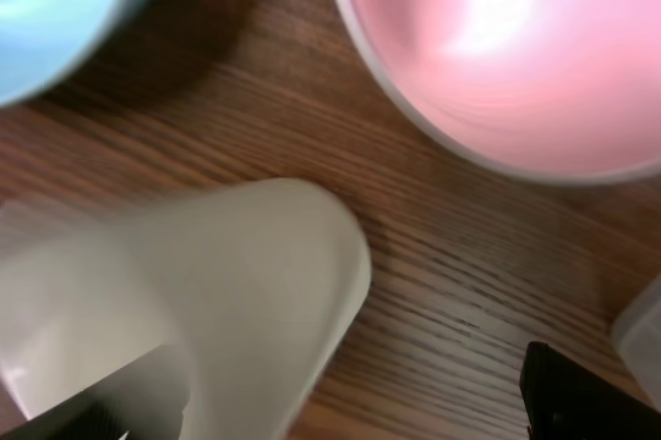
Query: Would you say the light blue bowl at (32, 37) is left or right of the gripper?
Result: Left
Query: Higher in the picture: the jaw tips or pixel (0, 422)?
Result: The jaw tips
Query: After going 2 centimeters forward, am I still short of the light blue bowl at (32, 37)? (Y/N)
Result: Y
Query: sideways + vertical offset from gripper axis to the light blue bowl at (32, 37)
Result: Left by 9.1 centimeters, up by 7.0 centimeters
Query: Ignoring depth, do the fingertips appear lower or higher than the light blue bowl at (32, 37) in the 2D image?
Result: Lower
